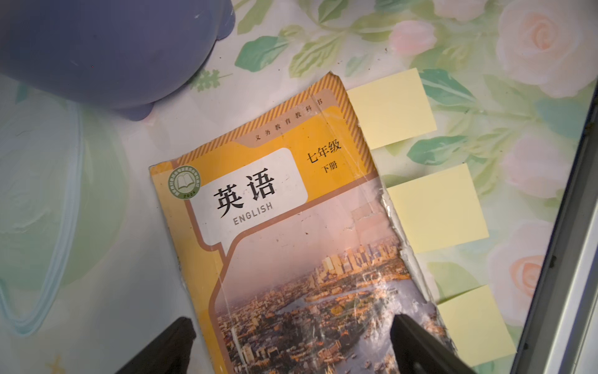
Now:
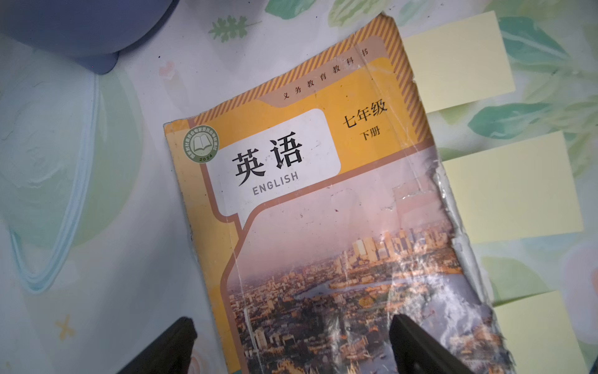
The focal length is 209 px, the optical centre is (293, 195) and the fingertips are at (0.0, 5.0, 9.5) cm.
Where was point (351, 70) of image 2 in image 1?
[310, 116]
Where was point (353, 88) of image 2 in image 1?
[313, 130]
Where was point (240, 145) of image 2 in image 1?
[220, 182]
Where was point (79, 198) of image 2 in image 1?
[66, 239]
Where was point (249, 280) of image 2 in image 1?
[235, 302]
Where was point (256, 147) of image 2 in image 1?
[234, 182]
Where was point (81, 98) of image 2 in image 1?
[66, 145]
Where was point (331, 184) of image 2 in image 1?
[300, 211]
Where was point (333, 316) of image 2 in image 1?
[310, 326]
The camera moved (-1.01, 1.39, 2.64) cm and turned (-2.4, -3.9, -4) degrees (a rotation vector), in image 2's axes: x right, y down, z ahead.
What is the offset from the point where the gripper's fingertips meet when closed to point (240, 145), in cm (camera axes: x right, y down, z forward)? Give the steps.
Match in image 1: (220, 182)
Lens distortion: small, but non-square pixels can throw off triangulation
Depth ≈ 16.8 cm
Right of the camera ≈ -4.3 cm
Down from the camera ≈ -3.7 cm
From the fingertips = (right, down, depth) - fingertips = (-4.3, -3.7, 16.8) - (0.0, 5.0, 9.5) = (-4.3, -8.7, 7.3) cm
Would closing now pinch that exact spot? no
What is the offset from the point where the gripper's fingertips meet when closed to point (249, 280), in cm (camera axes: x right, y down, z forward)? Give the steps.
Match in image 1: (235, 302)
Lens distortion: small
Corrected for the turn = (235, 302) rotated by (2.4, 3.9, 4) degrees = (244, 286)
Shift in y = 286 - 280 = 6 px, too small to triangulate
Depth ≈ 16.1 cm
Right of the camera ≈ -3.4 cm
Down from the camera ≈ 6.1 cm
From the fingertips = (right, down, depth) - fingertips = (-3.4, 6.1, 16.1) - (0.0, 5.0, 9.5) = (-3.4, 1.1, 6.6) cm
Would closing now pinch that exact spot? no
